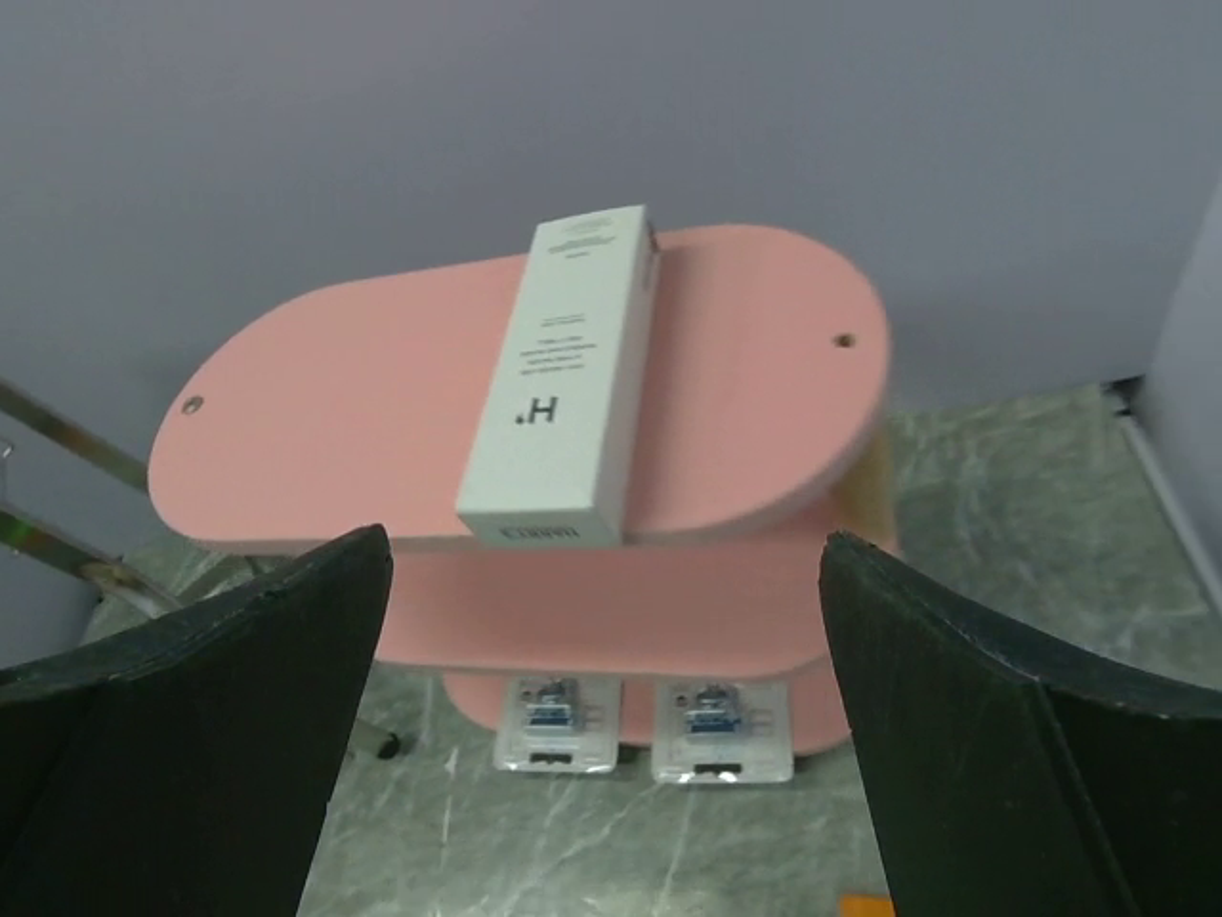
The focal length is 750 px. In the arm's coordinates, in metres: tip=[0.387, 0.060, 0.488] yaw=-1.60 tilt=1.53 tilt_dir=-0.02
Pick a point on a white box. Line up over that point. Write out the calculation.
White box: at (545, 482)
Spot straight below the gripper: (834, 883)
Error right in the picture ≈ -0.053 m
Error up in the picture ≈ 0.083 m
Picture right, in the arm's axes = (cos(yaw), sin(yaw)) = (cos(-1.60), sin(-1.60)) = (-0.029, -1.000)
Picture up, in the arm's axes = (-sin(yaw), cos(yaw)) = (1.000, -0.029)
Move = error right × picture right + error up × picture up = -0.053 × (-0.029, -1.000) + 0.083 × (1.000, -0.029) = (0.085, 0.051) m
Target = tip + move = (0.387, 0.060) + (0.085, 0.051) = (0.472, 0.111) m
Length of the move = √(0.085² + 0.051²) = 0.099 m
Lined up already (within 0.02 m)? 0.099 ≥ 0.02, so no
